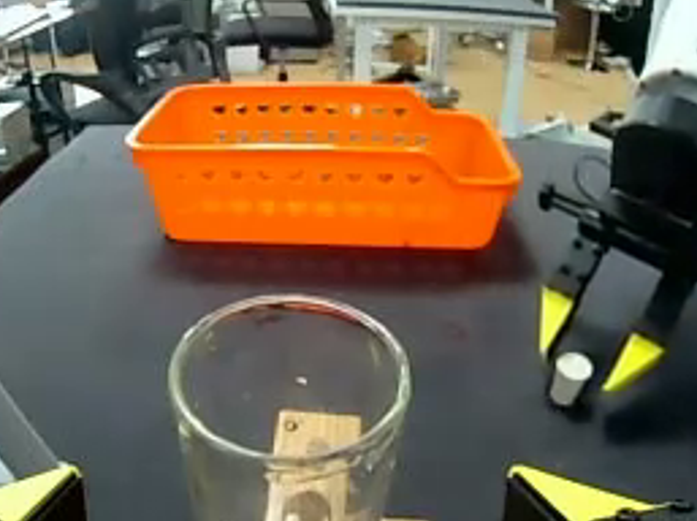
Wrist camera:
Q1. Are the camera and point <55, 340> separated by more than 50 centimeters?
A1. no

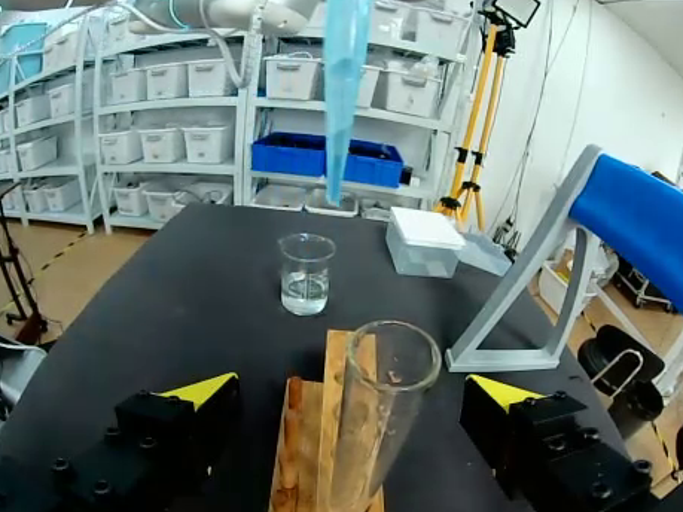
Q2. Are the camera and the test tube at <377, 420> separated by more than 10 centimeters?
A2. no

